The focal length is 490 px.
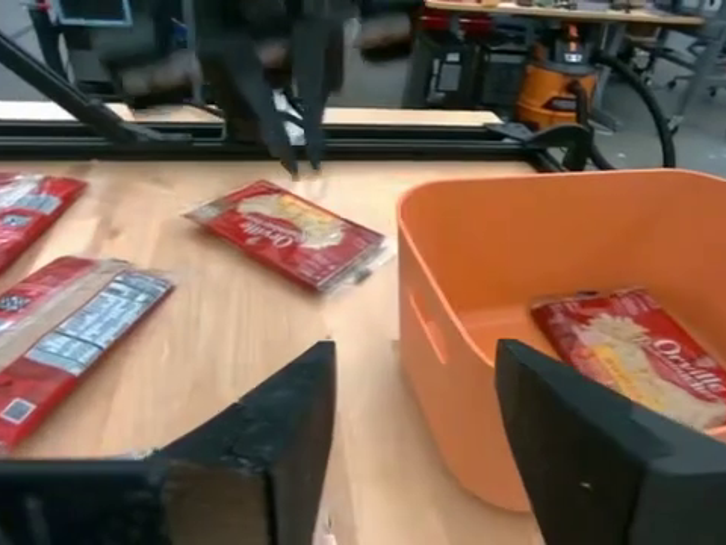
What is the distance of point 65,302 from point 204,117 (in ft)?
1.222

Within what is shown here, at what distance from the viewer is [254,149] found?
0.579 m

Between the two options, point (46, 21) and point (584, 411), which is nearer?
point (584, 411)

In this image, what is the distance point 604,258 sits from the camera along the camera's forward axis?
0.378m

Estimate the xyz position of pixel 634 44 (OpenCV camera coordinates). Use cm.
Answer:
(187.4, -157.0, 333.9)

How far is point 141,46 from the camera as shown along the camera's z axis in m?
0.252

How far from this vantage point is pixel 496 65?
275.1cm

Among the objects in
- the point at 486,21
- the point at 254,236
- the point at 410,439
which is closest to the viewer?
the point at 410,439

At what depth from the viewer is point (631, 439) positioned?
0.062 meters

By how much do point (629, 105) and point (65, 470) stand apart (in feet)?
13.503

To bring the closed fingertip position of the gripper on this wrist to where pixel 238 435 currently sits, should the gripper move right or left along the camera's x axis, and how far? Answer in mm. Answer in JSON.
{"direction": "left", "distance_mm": 27}

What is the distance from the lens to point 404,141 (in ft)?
2.049

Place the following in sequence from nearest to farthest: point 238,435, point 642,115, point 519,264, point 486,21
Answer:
1. point 238,435
2. point 519,264
3. point 486,21
4. point 642,115

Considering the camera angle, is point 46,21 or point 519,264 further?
point 46,21

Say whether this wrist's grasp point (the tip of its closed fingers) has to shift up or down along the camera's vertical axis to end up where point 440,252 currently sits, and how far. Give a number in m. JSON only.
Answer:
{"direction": "up", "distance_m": 0.033}

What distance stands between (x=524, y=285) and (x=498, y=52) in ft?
9.093

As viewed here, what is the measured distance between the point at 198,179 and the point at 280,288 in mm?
210

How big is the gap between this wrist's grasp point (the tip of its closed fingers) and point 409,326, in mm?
193

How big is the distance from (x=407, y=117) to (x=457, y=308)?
17.11 inches

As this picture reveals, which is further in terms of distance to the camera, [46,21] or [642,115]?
[642,115]

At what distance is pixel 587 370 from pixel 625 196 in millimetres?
127

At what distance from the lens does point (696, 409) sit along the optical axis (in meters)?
0.311

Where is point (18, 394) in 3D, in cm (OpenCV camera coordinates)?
(-19.9, 7.0, 28.1)

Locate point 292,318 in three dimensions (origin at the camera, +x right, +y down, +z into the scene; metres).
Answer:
(-0.054, 0.036, 0.378)

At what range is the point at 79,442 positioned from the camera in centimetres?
28.0

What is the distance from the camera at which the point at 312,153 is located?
263 millimetres

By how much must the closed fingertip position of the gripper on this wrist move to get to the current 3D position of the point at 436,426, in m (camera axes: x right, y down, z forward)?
(0.031, 0.069, 0.170)
